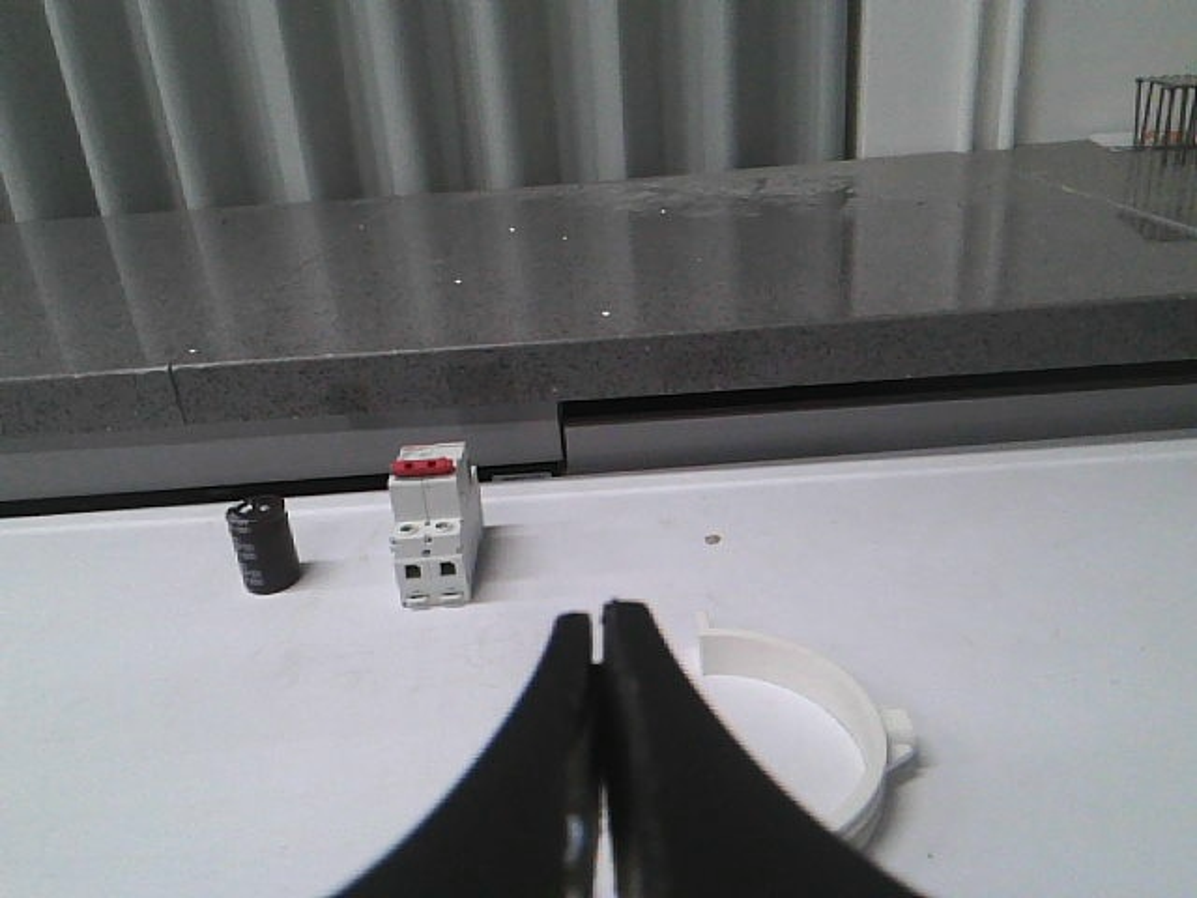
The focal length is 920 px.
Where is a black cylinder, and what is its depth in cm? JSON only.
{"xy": [259, 528], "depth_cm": 48.3}
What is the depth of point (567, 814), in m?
0.072
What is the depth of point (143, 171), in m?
1.081
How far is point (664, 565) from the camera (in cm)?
49.6
